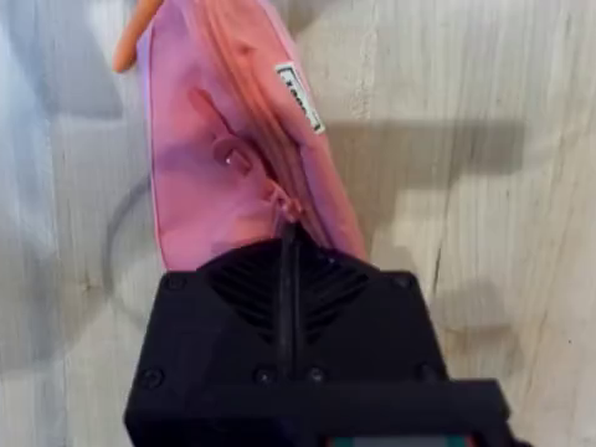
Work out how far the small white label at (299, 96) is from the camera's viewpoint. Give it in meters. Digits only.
0.184
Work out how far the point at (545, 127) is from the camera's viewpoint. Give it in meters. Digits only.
0.248
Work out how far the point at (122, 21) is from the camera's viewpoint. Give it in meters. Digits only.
0.243
